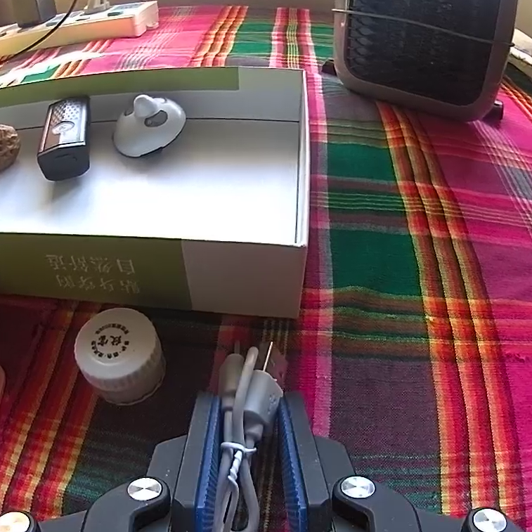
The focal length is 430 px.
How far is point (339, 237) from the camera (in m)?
0.18
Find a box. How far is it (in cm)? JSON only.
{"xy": [79, 265], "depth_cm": 14.2}
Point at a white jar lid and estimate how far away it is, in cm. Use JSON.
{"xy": [119, 356], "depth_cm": 12.5}
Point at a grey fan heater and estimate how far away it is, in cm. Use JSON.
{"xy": [427, 15], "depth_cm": 20.4}
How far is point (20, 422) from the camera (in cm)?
12.9
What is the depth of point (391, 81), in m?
0.25
